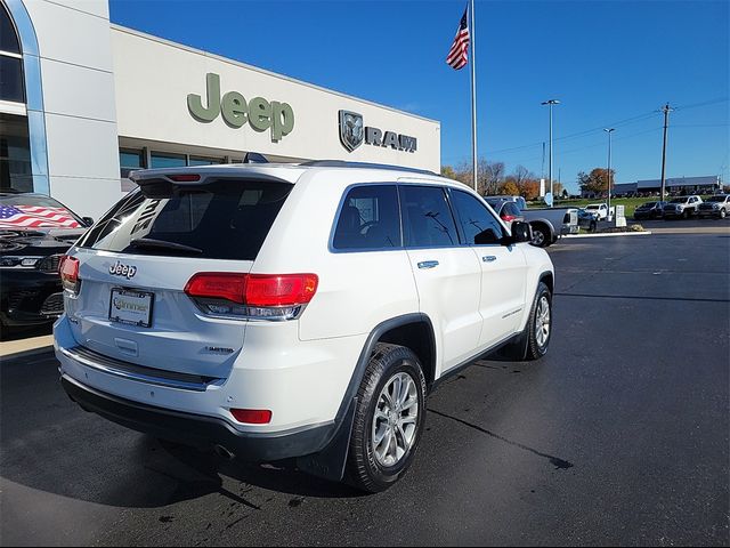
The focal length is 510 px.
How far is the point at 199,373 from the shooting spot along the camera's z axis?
2412mm

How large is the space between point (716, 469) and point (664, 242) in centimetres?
2193

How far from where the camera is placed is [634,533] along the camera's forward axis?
99.1 inches

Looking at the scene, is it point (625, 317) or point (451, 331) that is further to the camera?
point (625, 317)

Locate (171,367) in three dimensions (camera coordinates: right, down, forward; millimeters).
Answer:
(-939, 452, 2484)

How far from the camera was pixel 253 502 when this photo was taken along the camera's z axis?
9.18ft

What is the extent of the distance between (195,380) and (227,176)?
1.03 m

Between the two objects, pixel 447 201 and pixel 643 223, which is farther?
pixel 643 223

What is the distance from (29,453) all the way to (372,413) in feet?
7.82

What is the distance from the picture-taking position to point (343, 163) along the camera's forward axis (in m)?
3.16

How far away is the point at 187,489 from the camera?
2928 millimetres

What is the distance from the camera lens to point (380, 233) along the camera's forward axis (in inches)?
121

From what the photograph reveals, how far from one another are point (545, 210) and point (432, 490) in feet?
70.1

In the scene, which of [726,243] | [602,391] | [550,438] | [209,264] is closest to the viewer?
[209,264]

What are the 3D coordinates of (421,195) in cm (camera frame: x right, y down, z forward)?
(40, -55, 361)

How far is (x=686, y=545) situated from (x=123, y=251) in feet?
10.5

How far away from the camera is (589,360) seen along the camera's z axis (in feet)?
17.7

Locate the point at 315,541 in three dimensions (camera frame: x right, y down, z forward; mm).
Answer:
(-241, 1298, 2480)

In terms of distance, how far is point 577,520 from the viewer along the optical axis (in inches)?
103

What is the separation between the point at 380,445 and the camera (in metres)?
2.92

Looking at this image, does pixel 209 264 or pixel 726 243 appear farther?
pixel 726 243

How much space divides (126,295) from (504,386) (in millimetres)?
3313

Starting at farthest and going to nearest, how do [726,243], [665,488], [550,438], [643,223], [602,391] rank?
[643,223]
[726,243]
[602,391]
[550,438]
[665,488]
